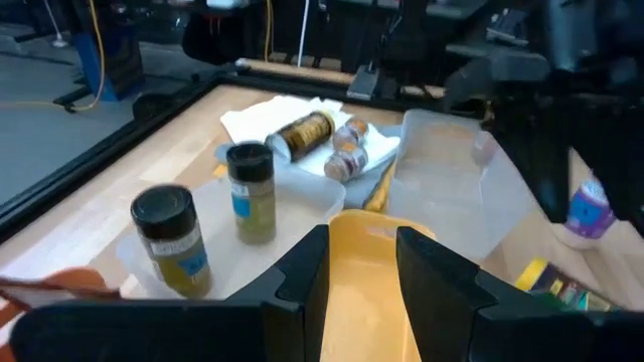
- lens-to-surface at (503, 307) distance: 0.06 m.
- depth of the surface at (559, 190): 0.20 m.
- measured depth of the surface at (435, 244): 0.09 m.
